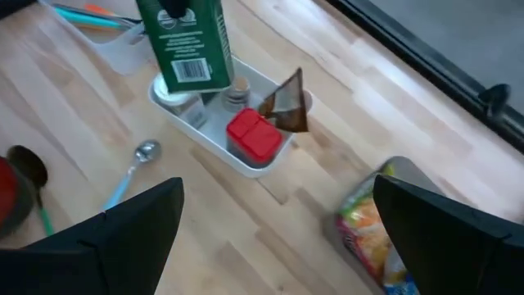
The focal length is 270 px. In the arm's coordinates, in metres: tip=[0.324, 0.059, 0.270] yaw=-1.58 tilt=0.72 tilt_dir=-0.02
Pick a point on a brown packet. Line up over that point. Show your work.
Brown packet: at (285, 104)
Where the gripper would land: (266, 231)
Error right in the image ≈ 0.024 m
Error up in the image ≈ 0.160 m
Image right, in the arm's axes = (cos(yaw), sin(yaw)) = (cos(-1.58), sin(-1.58)) = (-0.009, -1.000)
Image up, in the arm's axes = (-sin(yaw), cos(yaw)) = (1.000, -0.009)
Move = error right * image right + error up * image up = 0.024 * (-0.009, -1.000) + 0.160 * (1.000, -0.009) = (0.160, -0.025) m
Target = tip + move = (0.324, 0.059) + (0.160, -0.025) = (0.484, 0.034) m
Length of the move = sqrt(0.160^2 + (-0.025)^2) = 0.162 m
Lined up already (within 0.02 m)? 0.162 >= 0.02, so no
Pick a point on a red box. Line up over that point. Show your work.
Red box: at (255, 134)
Where the gripper would land: (266, 231)
Error right in the image ≈ -0.016 m
Error up in the image ≈ 0.108 m
Image right, in the arm's axes = (cos(yaw), sin(yaw)) = (cos(-1.58), sin(-1.58)) = (-0.009, -1.000)
Image up, in the arm's axes = (-sin(yaw), cos(yaw)) = (1.000, -0.009)
Move = error right * image right + error up * image up = -0.016 * (-0.009, -1.000) + 0.108 * (1.000, -0.009) = (0.108, 0.015) m
Target = tip + move = (0.324, 0.059) + (0.108, 0.015) = (0.432, 0.074) m
Length of the move = sqrt(0.108^2 + 0.015^2) = 0.109 m
Lined up already (within 0.02 m)? 0.109 >= 0.02, so no
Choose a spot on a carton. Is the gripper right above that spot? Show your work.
Carton: at (187, 43)
Where the gripper would land: (266, 231)
Error right in the image ≈ -0.066 m
Error up in the image ≈ 0.122 m
Image right, in the arm's axes = (cos(yaw), sin(yaw)) = (cos(-1.58), sin(-1.58)) = (-0.009, -1.000)
Image up, in the arm's axes = (-sin(yaw), cos(yaw)) = (1.000, -0.009)
Move = error right * image right + error up * image up = -0.066 * (-0.009, -1.000) + 0.122 * (1.000, -0.009) = (0.123, 0.065) m
Target = tip + move = (0.324, 0.059) + (0.123, 0.065) = (0.447, 0.124) m
Length of the move = sqrt(0.123^2 + 0.065^2) = 0.139 m
Lined up (within 0.02 m)? 0.139 >= 0.02, so no
